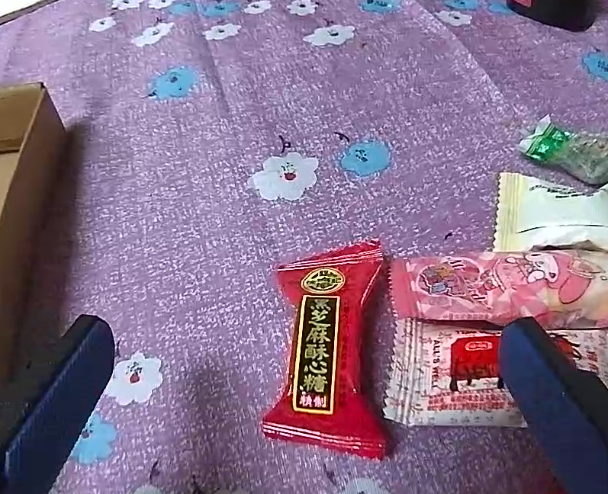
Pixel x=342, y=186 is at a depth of 177 millimeters.
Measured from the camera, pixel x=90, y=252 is 172 millimeters away.
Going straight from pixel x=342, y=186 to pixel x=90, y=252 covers 103 millimeters.
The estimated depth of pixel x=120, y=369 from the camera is 148 millimeters.
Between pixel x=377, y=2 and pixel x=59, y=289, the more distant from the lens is pixel x=377, y=2.
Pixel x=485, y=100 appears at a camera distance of 192 millimeters.
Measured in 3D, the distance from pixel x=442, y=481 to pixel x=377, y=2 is 242 millimeters.
